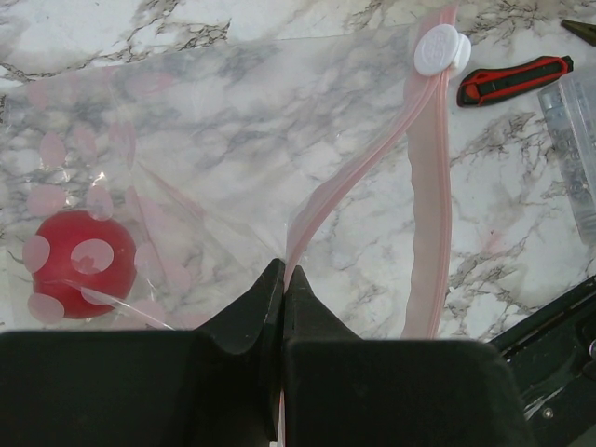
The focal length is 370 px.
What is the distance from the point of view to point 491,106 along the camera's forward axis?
1.371ft

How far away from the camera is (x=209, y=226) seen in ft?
1.129

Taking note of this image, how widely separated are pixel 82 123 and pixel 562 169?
523 mm

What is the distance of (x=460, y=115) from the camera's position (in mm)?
408

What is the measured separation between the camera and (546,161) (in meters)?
0.430

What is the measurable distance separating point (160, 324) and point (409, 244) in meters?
0.259

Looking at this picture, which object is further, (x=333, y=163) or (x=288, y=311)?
(x=333, y=163)

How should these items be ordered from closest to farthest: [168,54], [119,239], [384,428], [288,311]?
[384,428]
[288,311]
[119,239]
[168,54]

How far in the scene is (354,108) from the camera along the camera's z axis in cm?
38.2

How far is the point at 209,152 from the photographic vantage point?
1.142 feet

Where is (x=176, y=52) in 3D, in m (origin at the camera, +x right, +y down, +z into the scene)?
(-0.119, -0.168, 0.347)

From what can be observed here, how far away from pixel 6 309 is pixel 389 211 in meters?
0.362

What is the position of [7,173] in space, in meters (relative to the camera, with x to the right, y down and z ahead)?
(-0.252, -0.047, 0.311)

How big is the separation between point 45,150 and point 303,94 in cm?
24.4

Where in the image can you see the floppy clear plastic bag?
[234,140]

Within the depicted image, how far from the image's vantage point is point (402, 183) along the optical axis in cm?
38.9

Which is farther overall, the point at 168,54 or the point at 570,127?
the point at 570,127

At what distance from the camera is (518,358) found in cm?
40.7
